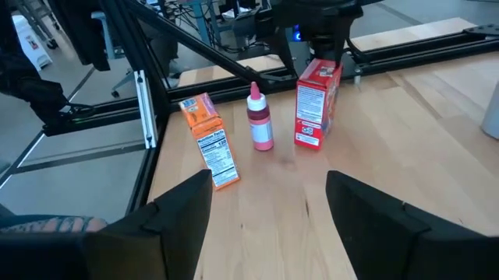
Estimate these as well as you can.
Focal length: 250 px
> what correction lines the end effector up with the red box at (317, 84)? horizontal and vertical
7.8 centimetres to the right, 0.7 centimetres up
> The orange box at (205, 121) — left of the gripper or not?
yes
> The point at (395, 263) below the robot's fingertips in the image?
yes
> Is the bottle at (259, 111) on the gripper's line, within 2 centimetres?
no
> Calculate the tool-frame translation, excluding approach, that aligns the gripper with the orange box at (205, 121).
6.2 centimetres to the left, 3.3 centimetres down
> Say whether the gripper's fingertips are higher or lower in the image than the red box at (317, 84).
lower
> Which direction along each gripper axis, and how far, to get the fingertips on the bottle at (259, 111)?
0.5 centimetres to the right, 3.8 centimetres down, 26.6 centimetres forward
